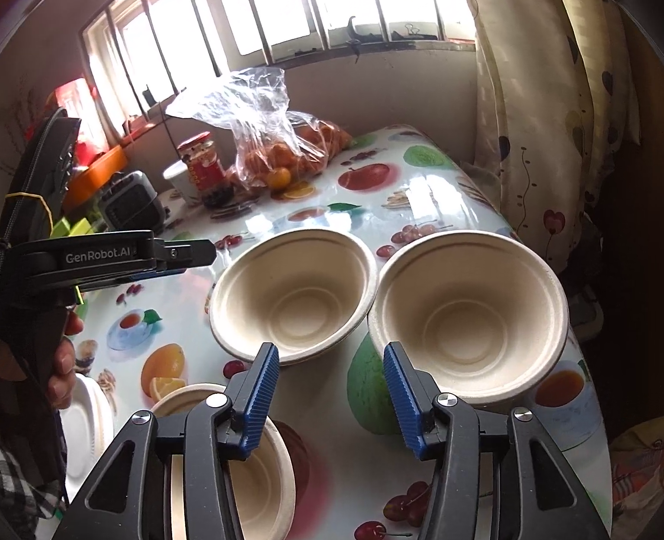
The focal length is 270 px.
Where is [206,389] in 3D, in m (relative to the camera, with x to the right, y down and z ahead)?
(-0.082, 0.077, 0.148)

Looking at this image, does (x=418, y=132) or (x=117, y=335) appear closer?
(x=117, y=335)

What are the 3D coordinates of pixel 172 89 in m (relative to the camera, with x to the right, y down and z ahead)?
(-0.444, -0.514, 0.521)

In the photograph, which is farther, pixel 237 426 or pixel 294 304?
pixel 294 304

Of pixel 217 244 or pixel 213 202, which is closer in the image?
pixel 217 244

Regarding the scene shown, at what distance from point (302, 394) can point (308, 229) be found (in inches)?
5.46

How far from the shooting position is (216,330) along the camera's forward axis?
6.86 inches

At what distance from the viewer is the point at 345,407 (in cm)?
16.8

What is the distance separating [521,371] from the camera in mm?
115

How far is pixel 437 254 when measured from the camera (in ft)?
0.628

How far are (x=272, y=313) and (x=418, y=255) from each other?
0.445 feet

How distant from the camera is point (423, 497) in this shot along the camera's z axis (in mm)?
109

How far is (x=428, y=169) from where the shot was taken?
1.164ft

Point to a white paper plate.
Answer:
(85, 427)

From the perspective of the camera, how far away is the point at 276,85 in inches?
16.21

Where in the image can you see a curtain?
(546, 94)

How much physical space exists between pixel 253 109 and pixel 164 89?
0.422 m

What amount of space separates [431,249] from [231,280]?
0.545 ft

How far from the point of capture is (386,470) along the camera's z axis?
13.0 cm
